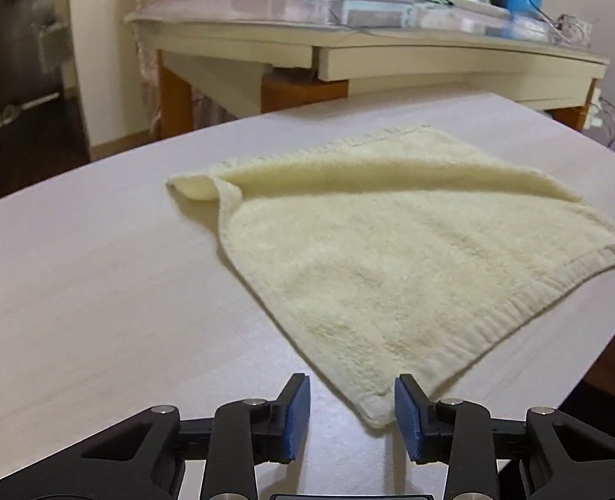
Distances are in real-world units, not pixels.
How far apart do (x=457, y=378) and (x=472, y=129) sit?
0.335 metres

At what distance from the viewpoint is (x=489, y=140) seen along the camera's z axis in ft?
1.325

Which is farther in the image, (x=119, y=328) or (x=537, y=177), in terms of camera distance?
(x=537, y=177)

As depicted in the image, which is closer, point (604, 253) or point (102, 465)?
point (102, 465)

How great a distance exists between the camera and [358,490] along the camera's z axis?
13.7cm

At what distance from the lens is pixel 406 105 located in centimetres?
47.1

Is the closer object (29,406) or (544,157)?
(29,406)

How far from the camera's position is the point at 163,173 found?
0.326 meters

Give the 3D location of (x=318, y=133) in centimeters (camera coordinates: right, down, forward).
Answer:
(0.9, -11.2, 39.1)

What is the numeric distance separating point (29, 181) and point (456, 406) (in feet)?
6.730

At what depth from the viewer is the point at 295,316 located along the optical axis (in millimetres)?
206

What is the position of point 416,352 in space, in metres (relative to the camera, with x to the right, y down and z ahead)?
(0.051, 0.048, 0.188)

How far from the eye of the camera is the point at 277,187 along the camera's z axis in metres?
0.293

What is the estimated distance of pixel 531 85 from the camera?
0.693 meters

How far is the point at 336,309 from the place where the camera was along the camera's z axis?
208mm

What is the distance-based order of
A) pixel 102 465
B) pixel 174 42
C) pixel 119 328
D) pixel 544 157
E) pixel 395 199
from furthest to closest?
pixel 174 42, pixel 544 157, pixel 395 199, pixel 119 328, pixel 102 465

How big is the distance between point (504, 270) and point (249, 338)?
15.8cm

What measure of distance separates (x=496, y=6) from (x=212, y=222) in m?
1.117

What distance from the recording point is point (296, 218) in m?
0.270

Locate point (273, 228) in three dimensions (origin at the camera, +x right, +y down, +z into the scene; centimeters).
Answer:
(-2.1, -1.3, 26.2)

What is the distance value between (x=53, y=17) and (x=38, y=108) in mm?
665

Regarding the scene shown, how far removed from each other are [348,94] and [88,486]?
1.642 ft

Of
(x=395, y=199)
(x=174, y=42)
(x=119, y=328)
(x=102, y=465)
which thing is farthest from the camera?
(x=174, y=42)
